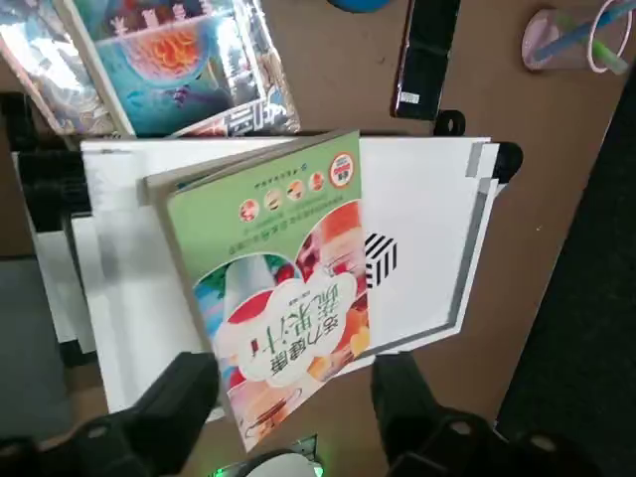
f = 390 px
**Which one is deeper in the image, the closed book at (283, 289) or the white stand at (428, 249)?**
white stand

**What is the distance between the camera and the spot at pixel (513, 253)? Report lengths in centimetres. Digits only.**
75

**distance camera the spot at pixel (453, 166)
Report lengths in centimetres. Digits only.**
42

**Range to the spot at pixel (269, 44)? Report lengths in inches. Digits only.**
15

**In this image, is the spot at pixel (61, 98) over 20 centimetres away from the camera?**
yes

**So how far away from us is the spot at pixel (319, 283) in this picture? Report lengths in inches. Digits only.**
13

